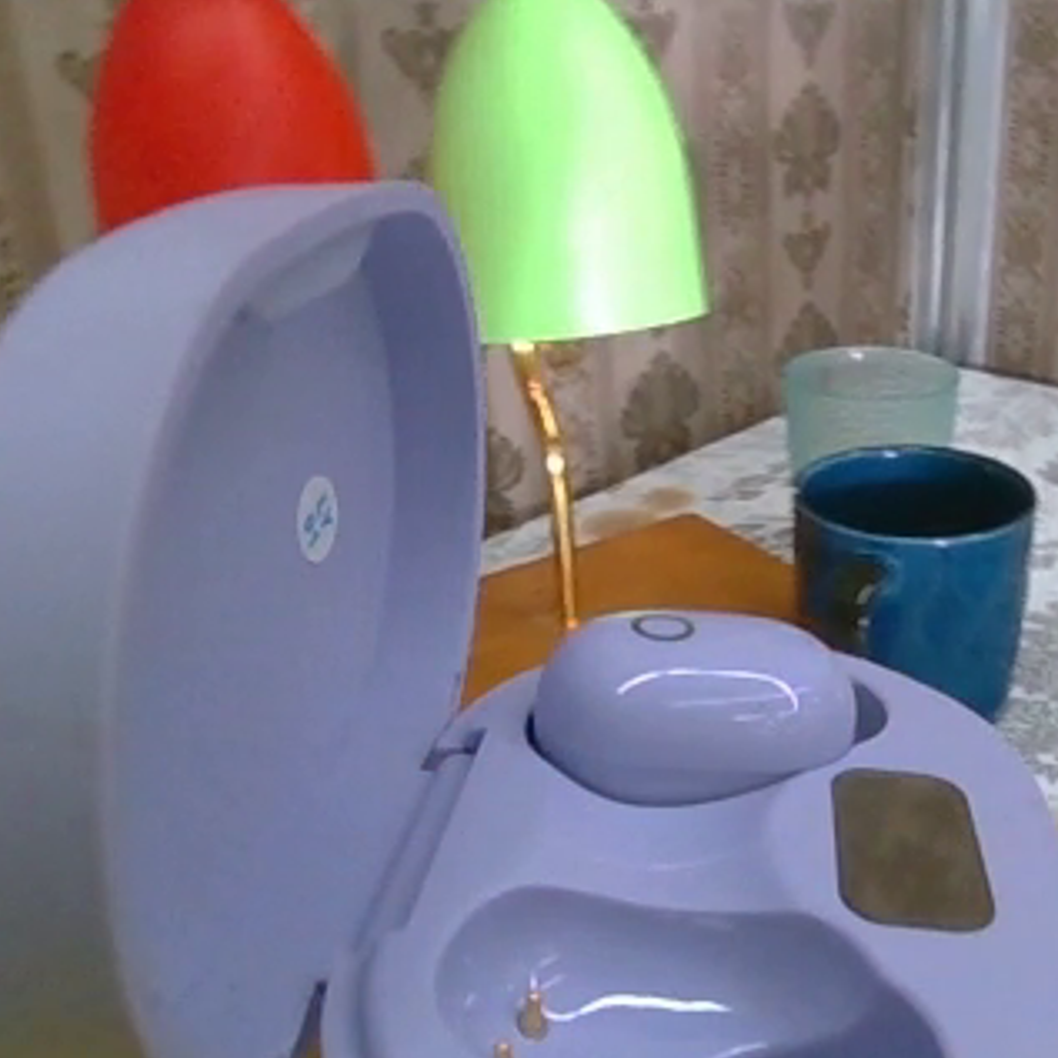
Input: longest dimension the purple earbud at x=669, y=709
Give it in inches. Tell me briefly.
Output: My estimate is 0.8 in.
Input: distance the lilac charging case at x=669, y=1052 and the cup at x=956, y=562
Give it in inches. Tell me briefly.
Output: Estimated: 15.3 in.
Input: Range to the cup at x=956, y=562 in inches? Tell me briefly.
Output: 17.4 in.
